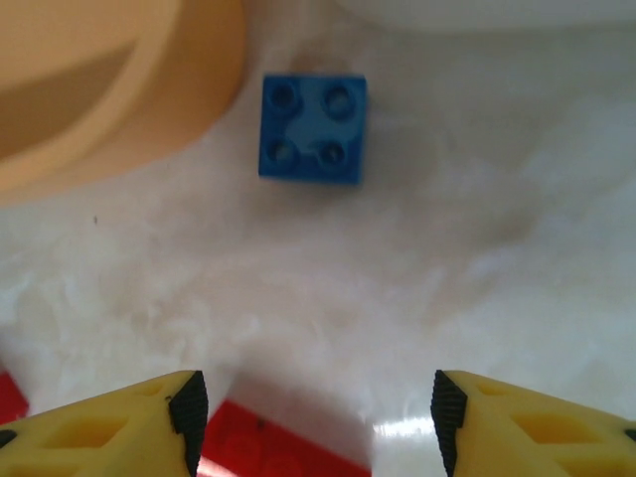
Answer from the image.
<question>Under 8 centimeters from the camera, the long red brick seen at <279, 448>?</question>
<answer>no</answer>
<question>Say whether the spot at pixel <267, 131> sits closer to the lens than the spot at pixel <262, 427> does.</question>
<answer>yes</answer>
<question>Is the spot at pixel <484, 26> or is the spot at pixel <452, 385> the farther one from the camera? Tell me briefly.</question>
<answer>Looks like the spot at pixel <484, 26>.</answer>
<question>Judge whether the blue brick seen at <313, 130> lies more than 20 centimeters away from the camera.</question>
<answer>no</answer>
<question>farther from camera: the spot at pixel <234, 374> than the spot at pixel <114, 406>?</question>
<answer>yes</answer>
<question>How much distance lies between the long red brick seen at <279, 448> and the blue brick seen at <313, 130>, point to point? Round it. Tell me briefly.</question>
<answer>I get 11 centimeters.</answer>
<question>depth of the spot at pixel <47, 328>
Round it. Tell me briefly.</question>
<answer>Its depth is about 16 centimeters.</answer>
